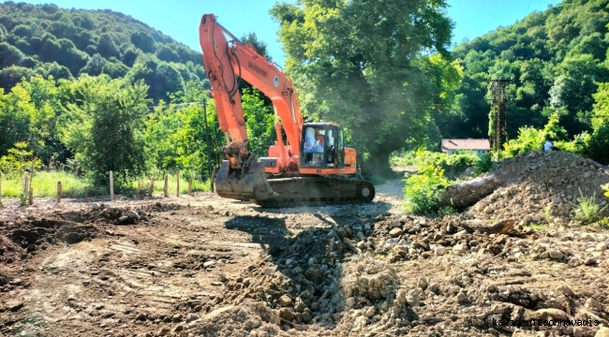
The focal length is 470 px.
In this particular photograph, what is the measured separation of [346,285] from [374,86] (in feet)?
60.3

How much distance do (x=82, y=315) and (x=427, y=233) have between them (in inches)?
183

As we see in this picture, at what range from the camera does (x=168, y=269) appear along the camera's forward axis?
6.90 m

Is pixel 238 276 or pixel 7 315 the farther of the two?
pixel 238 276

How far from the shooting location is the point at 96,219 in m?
9.43

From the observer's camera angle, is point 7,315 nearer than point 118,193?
Yes

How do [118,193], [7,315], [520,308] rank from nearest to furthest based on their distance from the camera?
[520,308], [7,315], [118,193]

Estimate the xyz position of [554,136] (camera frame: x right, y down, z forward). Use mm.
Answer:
(8194, -1061, 15531)

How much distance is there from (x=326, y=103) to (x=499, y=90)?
14.2 meters

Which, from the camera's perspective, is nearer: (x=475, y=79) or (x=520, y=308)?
(x=520, y=308)

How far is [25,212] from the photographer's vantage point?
11539 millimetres

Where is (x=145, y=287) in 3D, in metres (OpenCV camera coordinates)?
(-2.03, 1.53, 6.04)

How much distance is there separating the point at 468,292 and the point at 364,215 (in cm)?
721

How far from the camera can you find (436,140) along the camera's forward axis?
1213 inches

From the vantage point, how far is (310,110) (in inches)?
906

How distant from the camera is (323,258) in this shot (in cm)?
617

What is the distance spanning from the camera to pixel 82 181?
62.2 feet

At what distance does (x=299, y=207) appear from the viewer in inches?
521

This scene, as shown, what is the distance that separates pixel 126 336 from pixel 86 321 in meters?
0.65

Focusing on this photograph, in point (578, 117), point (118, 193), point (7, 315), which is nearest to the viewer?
point (7, 315)

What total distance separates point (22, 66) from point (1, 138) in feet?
161

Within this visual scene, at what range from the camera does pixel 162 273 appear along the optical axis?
667 cm

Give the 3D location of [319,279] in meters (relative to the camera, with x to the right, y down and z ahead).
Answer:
(0.18, 1.31, 5.59)
